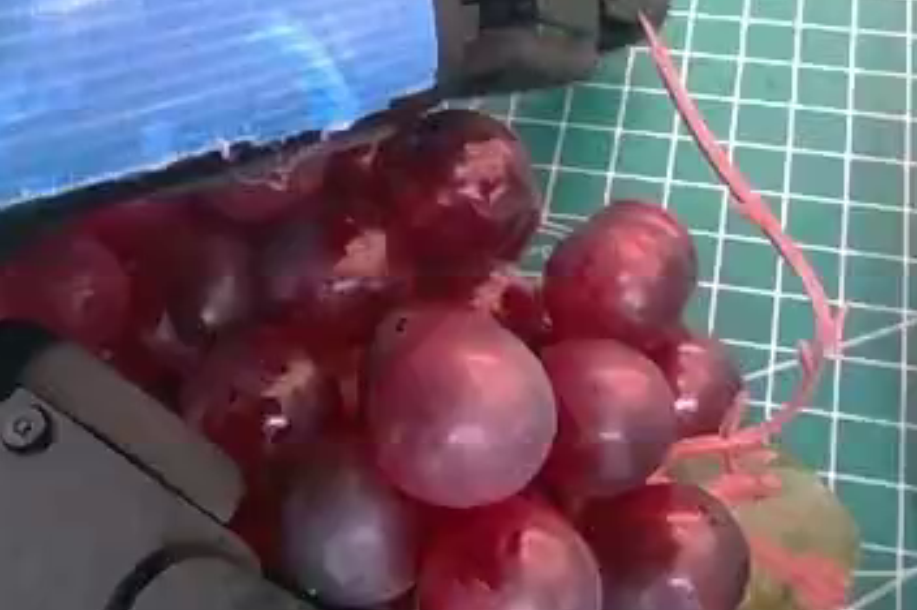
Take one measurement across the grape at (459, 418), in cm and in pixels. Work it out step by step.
True size ≈ 2.1 cm
Edges: (459, 306), (459, 507)
Size in pixels = 507 - 306 = 201 px
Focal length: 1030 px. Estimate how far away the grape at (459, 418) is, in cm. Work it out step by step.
Distance = focal length * true size / size in pixels = 1030 * 2.1 / 201 = 10.8 cm
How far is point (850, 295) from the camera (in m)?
0.16
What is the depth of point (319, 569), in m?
0.11
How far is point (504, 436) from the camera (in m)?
0.10
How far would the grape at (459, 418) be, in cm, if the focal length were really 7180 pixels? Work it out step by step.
Distance = focal length * true size / size in pixels = 7180 * 2.1 / 201 = 75.0 cm
